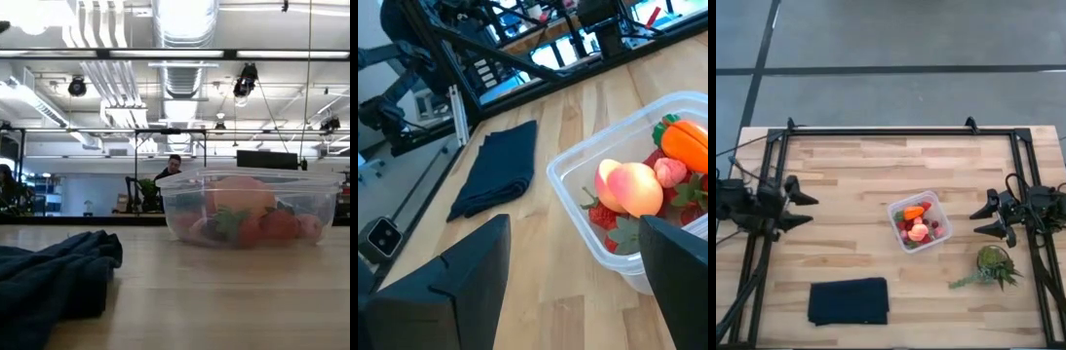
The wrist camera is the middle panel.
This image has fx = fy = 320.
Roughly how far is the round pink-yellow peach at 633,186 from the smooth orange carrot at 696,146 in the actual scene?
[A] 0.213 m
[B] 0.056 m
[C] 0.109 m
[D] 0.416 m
[B]
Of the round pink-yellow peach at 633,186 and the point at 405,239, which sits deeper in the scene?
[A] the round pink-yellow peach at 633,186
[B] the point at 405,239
[B]
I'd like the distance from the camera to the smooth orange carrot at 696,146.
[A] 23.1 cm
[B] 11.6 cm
[A]
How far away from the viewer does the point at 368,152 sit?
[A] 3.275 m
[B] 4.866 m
[B]
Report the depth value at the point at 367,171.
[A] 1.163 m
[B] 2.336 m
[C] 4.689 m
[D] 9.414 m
[C]
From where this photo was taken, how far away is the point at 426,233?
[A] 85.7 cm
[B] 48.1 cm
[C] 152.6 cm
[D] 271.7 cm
[B]
